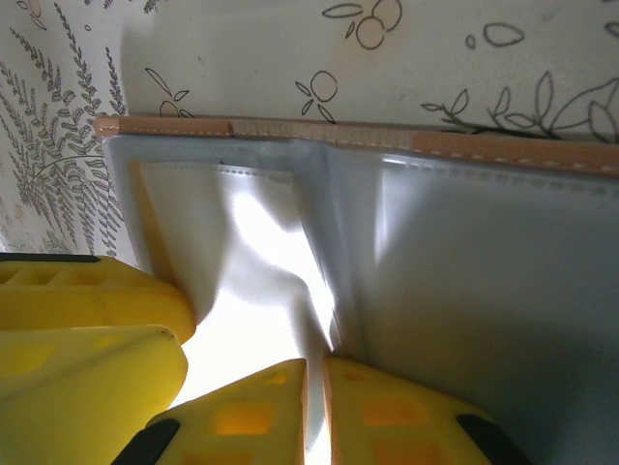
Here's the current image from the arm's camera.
| farther target (the point at (228,336), the point at (283,172)) | the point at (228,336) |
| sensor-to-point at (9,317) distance | 9.8 centimeters |
| camera proximity the point at (101,208) vs the point at (470,305) | the point at (470,305) |
